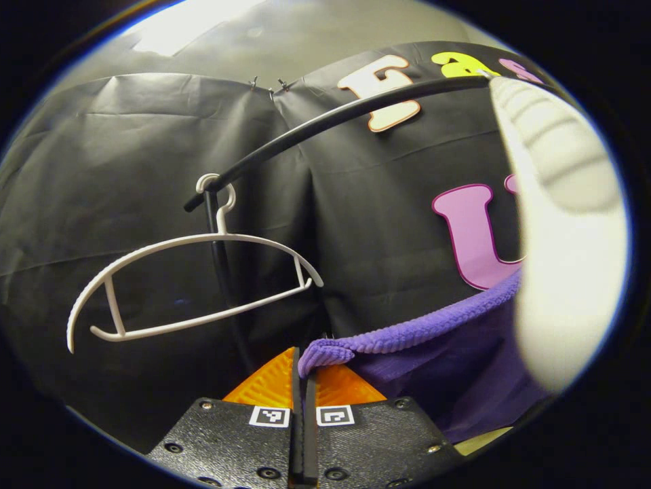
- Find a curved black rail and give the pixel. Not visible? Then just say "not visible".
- x=331, y=122
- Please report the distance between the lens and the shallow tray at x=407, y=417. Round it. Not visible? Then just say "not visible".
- not visible
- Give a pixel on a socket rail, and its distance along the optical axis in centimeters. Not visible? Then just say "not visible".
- not visible
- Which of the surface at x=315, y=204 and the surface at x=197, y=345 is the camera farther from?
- The surface at x=315, y=204
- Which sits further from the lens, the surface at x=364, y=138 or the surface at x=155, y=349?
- The surface at x=364, y=138
